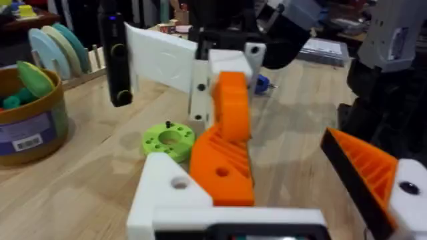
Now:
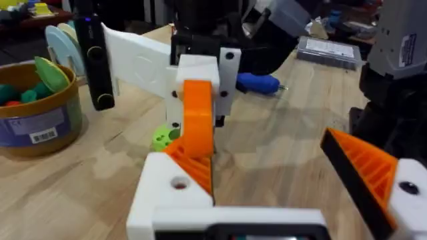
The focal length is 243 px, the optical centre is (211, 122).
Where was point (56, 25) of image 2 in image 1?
[40, 28]
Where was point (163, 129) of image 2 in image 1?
[153, 131]
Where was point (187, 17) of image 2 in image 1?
moved
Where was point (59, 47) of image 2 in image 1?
[43, 51]
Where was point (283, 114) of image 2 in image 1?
[273, 112]
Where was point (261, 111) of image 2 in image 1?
[252, 109]
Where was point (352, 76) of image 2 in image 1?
[340, 73]
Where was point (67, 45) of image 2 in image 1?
[52, 48]
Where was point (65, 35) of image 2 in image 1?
[49, 38]
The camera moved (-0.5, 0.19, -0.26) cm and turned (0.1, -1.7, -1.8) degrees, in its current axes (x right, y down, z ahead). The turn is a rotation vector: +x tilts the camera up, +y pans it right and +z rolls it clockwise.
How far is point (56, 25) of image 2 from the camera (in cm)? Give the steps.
Same point in image 1: (40, 28)
Lens distortion: small
Without the rotation = (40, 28) rotated by (-0.1, 1.7, 1.8) degrees = (54, 25)
Parallax in x = 54 − 56 = -2 px, too small to triangulate
Depth by eye ≈ 137.7 cm
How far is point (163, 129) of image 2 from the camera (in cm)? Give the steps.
Same point in image 1: (153, 131)
Lens distortion: small
Without the rotation = (153, 131) rotated by (-0.1, 1.7, 1.8) degrees = (160, 130)
Parallax in x = 160 − 163 = -3 px, too small to triangulate
Depth by eye ≈ 42.0 cm
